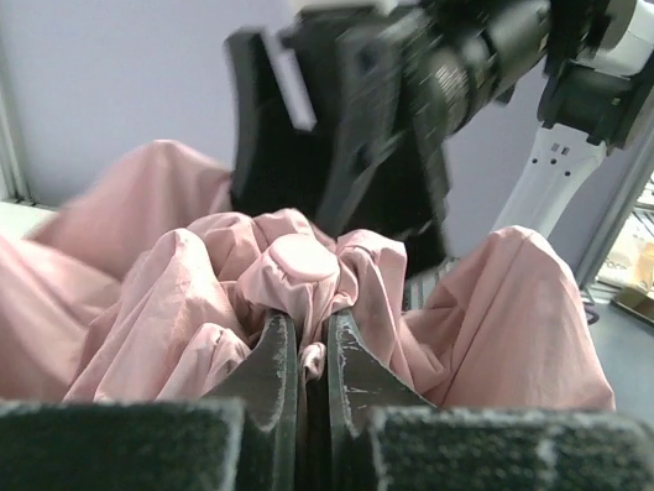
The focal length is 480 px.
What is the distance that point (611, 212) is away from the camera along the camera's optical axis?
753 millimetres

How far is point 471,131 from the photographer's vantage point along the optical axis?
0.732 metres

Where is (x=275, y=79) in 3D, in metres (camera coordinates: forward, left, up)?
(0.219, 0.024, 0.075)

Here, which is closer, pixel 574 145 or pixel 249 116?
pixel 249 116

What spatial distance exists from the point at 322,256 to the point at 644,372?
0.702 meters

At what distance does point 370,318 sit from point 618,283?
0.830m

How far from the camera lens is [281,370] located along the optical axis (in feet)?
0.305

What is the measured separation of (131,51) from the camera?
0.737 metres

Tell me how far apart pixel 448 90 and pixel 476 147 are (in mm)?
586

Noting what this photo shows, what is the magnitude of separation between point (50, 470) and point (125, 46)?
0.824 metres

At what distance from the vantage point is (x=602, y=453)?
3.2 cm

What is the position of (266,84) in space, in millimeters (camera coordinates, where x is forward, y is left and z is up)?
(216, 27, 72)

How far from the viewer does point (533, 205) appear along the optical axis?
0.487m

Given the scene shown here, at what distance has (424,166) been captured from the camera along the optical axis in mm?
189

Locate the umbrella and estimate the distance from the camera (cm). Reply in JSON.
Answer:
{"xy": [301, 262], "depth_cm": 13.2}

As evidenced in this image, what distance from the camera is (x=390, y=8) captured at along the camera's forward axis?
6.99 inches

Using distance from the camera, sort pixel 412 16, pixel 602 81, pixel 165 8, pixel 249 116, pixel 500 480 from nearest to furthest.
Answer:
pixel 500 480 → pixel 412 16 → pixel 249 116 → pixel 602 81 → pixel 165 8

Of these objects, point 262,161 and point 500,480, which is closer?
point 500,480
